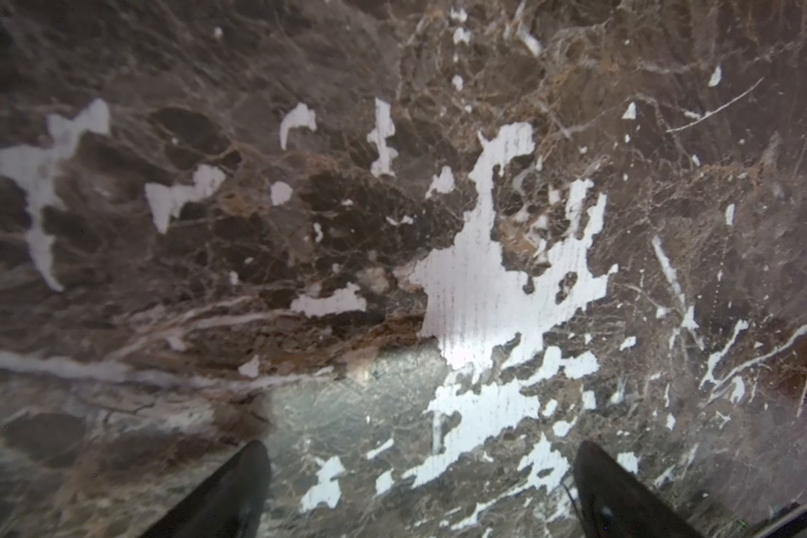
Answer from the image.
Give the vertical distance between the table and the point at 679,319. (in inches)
0.0 inches.
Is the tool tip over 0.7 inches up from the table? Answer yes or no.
Yes.
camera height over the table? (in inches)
4.0 inches.
